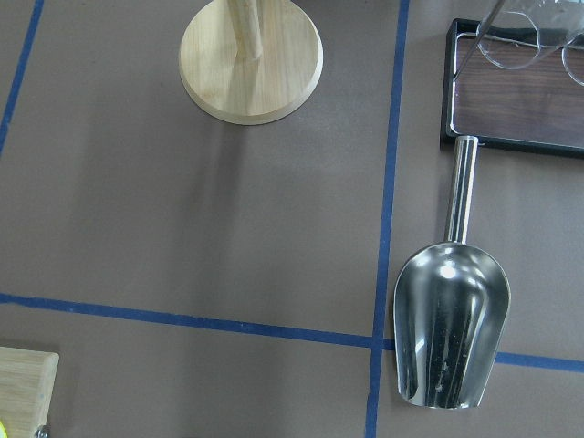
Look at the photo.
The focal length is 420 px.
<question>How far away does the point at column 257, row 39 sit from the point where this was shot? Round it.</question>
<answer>16 inches</answer>
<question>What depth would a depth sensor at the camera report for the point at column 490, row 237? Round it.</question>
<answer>16 inches</answer>
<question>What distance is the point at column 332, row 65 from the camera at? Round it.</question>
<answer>18 inches</answer>
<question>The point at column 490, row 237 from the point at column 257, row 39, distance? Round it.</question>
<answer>12 inches</answer>
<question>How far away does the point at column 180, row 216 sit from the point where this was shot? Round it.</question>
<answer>16 inches</answer>
